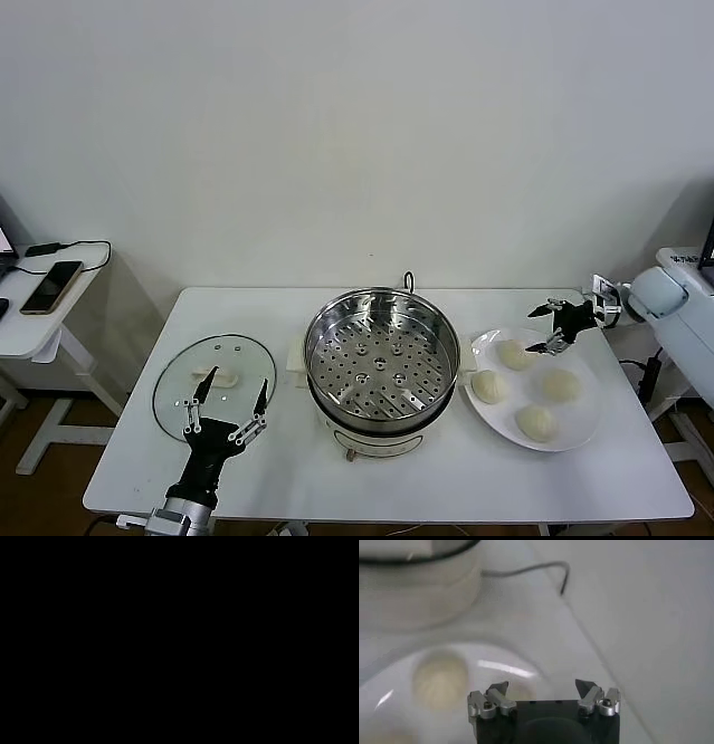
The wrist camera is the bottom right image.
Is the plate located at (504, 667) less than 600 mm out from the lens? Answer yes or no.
yes
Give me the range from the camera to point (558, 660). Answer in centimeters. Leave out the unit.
40.3
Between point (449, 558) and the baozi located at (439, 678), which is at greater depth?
baozi located at (439, 678)
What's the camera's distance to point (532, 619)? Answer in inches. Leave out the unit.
17.5
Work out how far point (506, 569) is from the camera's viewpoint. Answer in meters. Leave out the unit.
0.517
